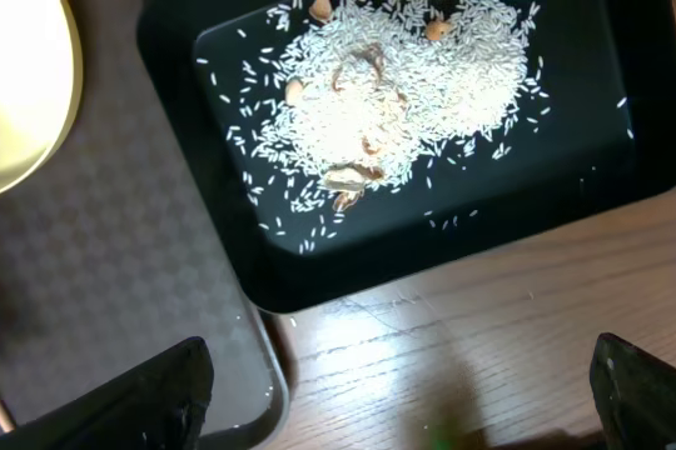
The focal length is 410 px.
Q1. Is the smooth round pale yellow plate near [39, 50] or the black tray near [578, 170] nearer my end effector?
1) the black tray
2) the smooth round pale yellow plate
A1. 1

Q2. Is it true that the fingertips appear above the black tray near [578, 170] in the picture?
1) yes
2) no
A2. 2

